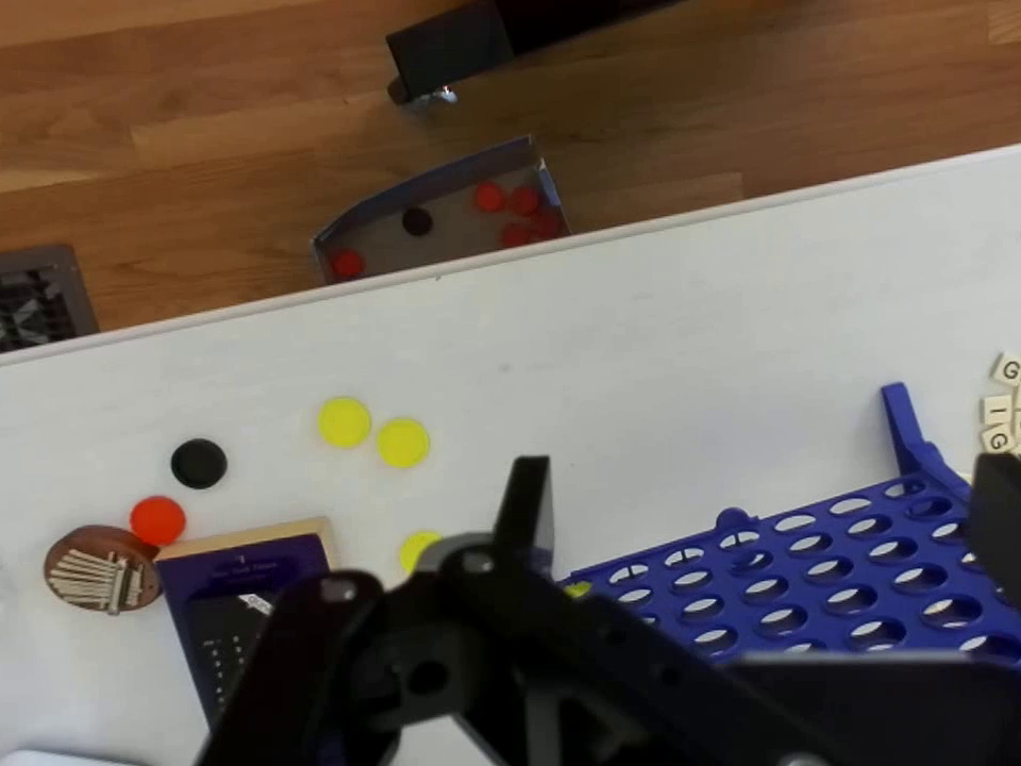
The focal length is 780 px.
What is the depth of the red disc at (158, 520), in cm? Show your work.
Physical size ≈ 3.2 cm
Endpoints: (140, 502), (176, 539)
Apparent size = sqrt((176 - 140)^2 + (539 - 502)^2) = 52 px
Depth = focal length * physical size / apparent size = 780 * 3.2 / 52 = 48.0 cm
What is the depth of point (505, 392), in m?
0.504
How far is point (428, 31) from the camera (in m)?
0.914
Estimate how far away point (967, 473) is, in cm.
53.7
